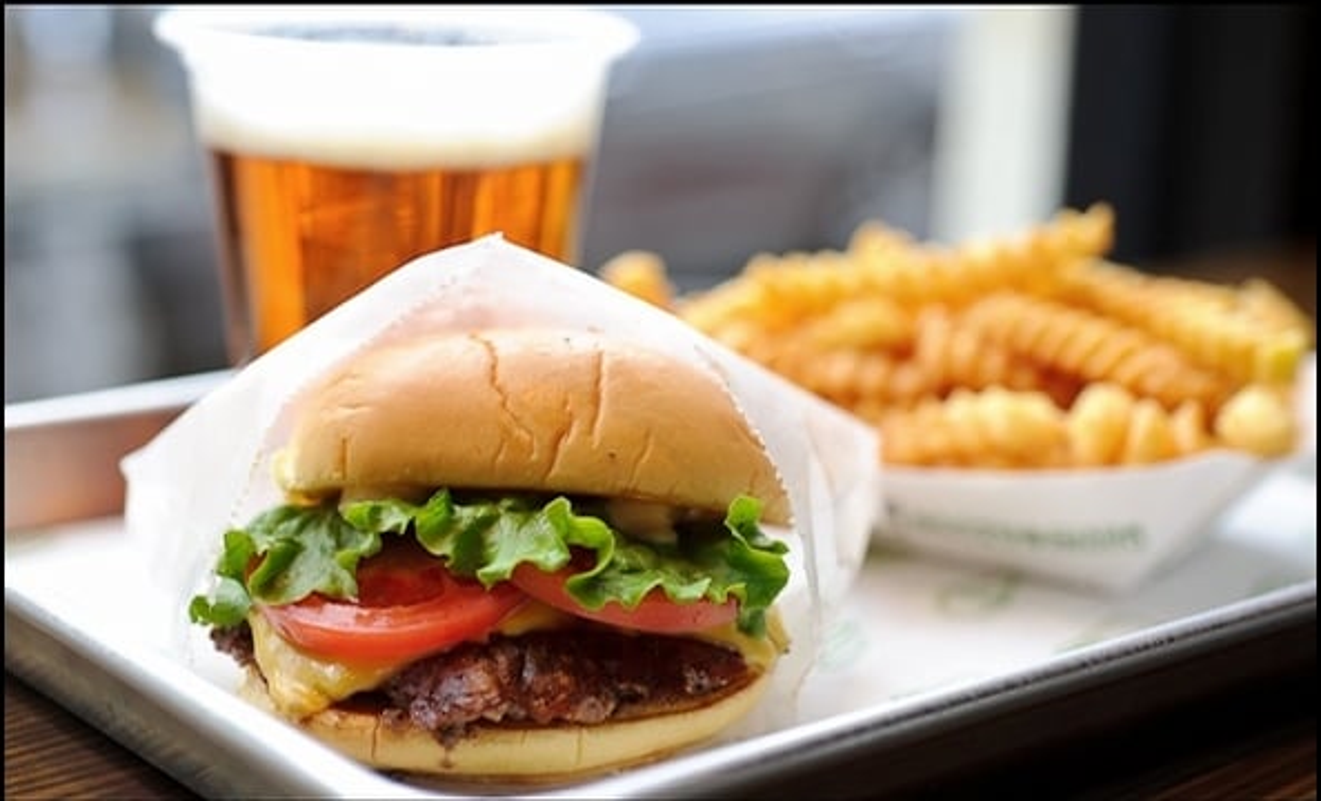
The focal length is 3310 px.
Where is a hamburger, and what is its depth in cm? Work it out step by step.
Location: (510, 557)
Opposite edges: (194, 597), (786, 521)
Apparent size = √((786 - 194)² + (597 - 521)²) = 597 px
Physical size ≈ 11.1 cm
Distance = focal length · physical size / apparent size = 3310 · 11.1 / 597 = 61.5 cm
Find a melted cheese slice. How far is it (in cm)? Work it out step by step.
Location: (341, 677)
Opposite edges: (265, 673), (781, 628)
Apparent size = √((781 - 265)² + (673 - 628)²) = 518 px
Physical size ≈ 9.5 cm
Distance = focal length · physical size / apparent size = 3310 · 9.5 / 518 = 60.7 cm
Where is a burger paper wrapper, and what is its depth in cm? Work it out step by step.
Location: (492, 294)
Opposite edges: (132, 455), (872, 455)
Apparent size = 872 - 132 = 740 px
Physical size ≈ 14.8 cm
Distance = focal length · physical size / apparent size = 3310 · 14.8 / 740 = 66.2 cm
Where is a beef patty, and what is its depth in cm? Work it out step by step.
Location: (545, 677)
Opposite edges: (216, 646), (755, 673)
Apparent size = √((755 - 216)² + (673 - 646)²) = 540 px
Physical size ≈ 9.8 cm
Distance = focal length · physical size / apparent size = 3310 · 9.8 / 540 = 60.1 cm
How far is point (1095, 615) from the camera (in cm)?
73.2
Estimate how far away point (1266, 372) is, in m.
0.774
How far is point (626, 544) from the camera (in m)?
0.618
